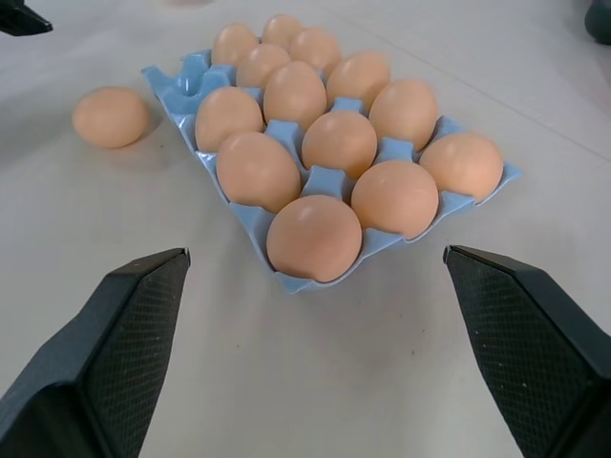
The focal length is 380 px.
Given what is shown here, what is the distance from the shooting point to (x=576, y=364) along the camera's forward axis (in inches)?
2.27

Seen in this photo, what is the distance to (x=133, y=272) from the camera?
0.07 m

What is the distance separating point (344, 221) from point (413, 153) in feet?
0.26

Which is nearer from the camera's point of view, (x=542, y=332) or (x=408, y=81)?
(x=542, y=332)

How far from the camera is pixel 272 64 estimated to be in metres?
0.25

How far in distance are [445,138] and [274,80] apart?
0.11m

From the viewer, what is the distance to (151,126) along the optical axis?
0.935 feet

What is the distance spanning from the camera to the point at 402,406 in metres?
0.14

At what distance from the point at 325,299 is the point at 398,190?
0.06m

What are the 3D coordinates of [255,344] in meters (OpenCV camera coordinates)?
(-0.020, 0.052, 0.167)

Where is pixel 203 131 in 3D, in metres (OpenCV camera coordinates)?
(-0.055, -0.055, 0.214)

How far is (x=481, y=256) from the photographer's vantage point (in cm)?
8.8

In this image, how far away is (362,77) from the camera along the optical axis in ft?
0.80

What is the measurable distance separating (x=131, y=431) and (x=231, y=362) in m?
0.10

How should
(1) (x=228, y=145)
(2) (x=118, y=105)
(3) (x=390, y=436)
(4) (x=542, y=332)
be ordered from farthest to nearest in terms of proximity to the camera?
1. (2) (x=118, y=105)
2. (1) (x=228, y=145)
3. (3) (x=390, y=436)
4. (4) (x=542, y=332)

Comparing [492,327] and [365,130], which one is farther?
[365,130]

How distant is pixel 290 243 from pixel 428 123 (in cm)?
12.1

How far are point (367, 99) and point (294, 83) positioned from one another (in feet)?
0.16

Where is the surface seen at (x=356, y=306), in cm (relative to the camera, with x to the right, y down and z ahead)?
(2.7, 3.7, 17.7)

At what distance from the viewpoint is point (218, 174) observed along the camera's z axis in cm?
19.3

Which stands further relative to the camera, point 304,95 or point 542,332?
point 304,95

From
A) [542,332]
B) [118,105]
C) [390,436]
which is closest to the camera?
[542,332]

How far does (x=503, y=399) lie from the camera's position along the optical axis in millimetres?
76
